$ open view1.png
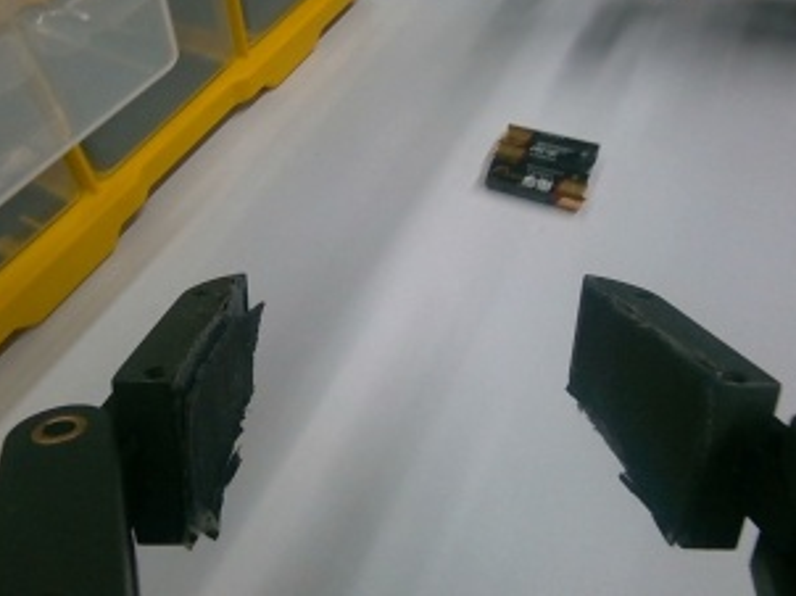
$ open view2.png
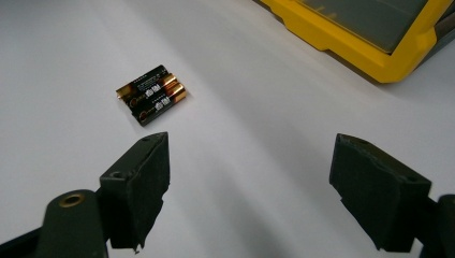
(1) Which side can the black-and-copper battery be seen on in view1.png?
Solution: right
